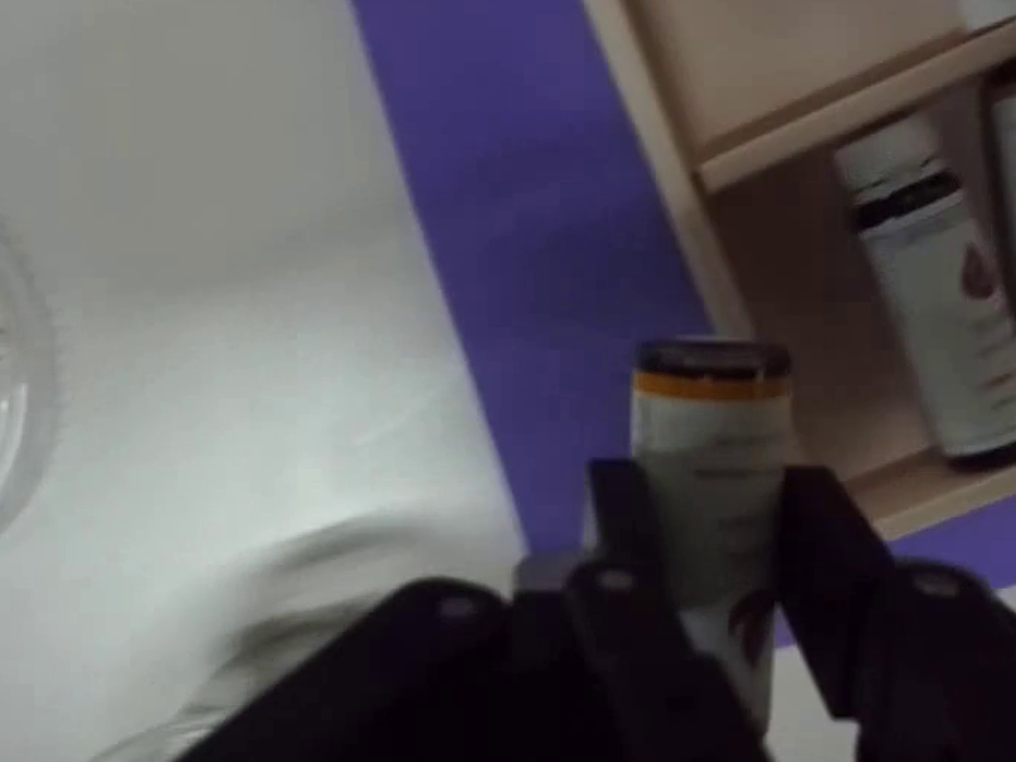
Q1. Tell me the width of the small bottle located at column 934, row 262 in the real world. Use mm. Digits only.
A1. 24

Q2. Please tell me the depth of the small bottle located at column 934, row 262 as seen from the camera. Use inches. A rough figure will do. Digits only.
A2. 9

